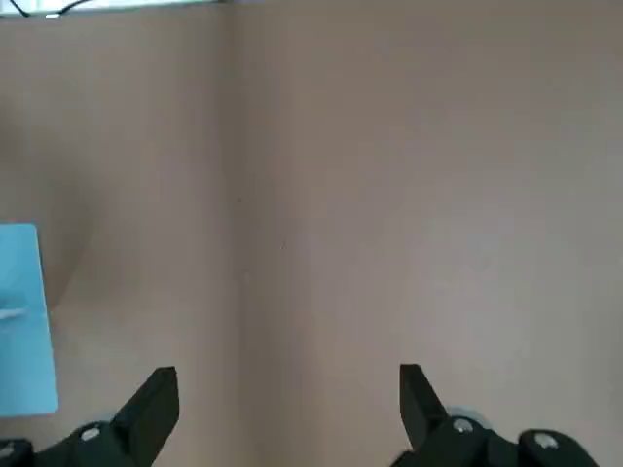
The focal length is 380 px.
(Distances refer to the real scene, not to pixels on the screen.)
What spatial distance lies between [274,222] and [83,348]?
374 mm

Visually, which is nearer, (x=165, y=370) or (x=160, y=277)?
(x=165, y=370)

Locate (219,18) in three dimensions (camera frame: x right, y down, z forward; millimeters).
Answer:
(-145, -337, 583)

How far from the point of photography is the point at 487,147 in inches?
23.58

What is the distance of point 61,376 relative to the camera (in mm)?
609

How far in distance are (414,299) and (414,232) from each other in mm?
110

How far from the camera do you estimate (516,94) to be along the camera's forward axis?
59.2 cm

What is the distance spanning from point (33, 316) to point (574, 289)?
877mm

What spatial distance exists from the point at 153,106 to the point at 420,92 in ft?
1.380

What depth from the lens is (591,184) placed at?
1.978ft

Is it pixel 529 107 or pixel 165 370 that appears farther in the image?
pixel 529 107

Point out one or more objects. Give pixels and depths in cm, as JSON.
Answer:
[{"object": "board", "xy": [20, 322], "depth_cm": 59.6}]

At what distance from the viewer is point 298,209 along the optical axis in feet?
1.986

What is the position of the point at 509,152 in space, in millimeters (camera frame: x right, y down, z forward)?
(315, -133, 599)

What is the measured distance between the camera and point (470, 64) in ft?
1.931

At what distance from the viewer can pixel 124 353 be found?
0.610m

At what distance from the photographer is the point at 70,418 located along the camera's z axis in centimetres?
61.2
